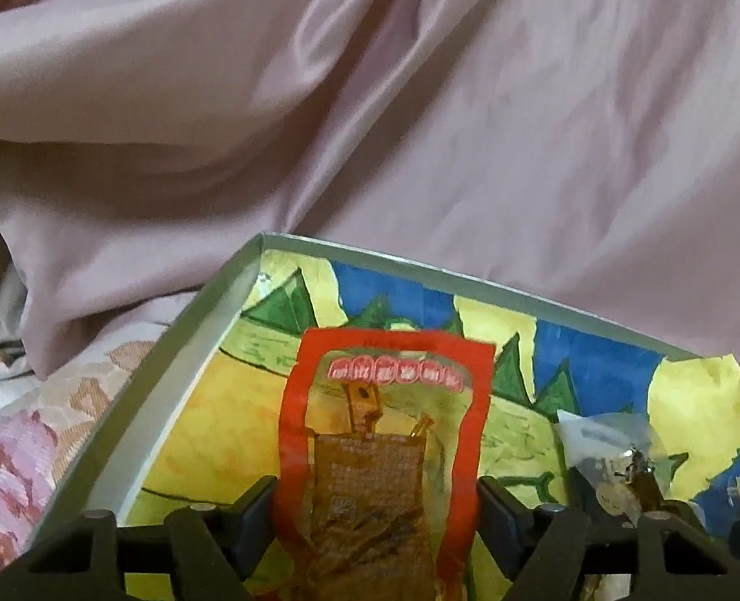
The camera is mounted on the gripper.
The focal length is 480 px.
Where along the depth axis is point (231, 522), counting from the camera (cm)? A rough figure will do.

about 10 centimetres

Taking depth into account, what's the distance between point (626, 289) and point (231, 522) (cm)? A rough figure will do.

about 39 centimetres

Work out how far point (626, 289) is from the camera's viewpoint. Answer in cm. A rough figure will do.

about 39 centimetres

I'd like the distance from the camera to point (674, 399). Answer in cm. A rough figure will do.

about 26 centimetres

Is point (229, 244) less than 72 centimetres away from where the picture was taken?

yes

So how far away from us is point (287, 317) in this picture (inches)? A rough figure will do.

about 10 inches

